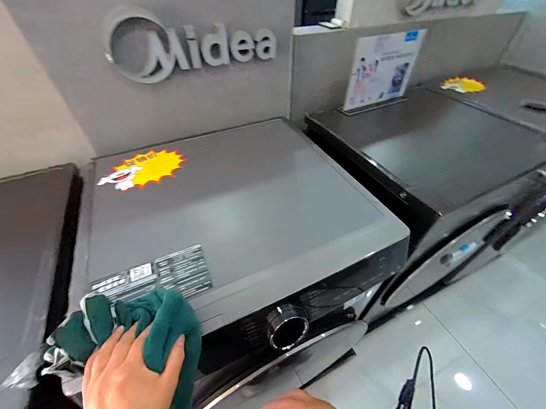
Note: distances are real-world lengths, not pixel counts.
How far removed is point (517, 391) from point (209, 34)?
242.7cm

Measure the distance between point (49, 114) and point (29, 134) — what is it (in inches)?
3.38

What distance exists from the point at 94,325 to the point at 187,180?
36.5 cm

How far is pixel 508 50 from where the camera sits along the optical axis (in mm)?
1080

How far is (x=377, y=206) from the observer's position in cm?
51.8

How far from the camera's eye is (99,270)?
42.6 centimetres

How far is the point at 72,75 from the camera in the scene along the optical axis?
0.56 meters

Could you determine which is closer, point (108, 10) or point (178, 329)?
point (178, 329)

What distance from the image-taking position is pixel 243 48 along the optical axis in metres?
0.65

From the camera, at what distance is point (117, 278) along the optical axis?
397mm

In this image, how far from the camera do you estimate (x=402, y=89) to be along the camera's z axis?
0.88m

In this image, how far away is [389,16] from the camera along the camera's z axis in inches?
32.72

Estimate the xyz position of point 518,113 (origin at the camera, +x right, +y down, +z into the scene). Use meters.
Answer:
(0.949, -0.354, 0.919)

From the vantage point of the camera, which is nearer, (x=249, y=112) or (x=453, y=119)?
(x=249, y=112)

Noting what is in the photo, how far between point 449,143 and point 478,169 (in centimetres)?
18.3

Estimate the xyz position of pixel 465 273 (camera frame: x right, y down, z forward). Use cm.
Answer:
(101.5, 36.7, 125.5)

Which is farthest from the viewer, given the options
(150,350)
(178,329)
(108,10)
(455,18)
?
(455,18)

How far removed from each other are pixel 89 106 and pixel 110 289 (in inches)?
19.84

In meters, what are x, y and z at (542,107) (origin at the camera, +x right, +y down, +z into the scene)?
(0.917, -0.329, 0.809)

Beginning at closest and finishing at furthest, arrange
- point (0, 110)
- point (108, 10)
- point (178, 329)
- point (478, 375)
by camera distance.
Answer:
point (178, 329)
point (108, 10)
point (0, 110)
point (478, 375)

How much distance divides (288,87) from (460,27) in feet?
2.56

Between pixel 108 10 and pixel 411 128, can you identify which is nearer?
pixel 108 10

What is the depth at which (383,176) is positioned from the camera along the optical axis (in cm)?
59.1
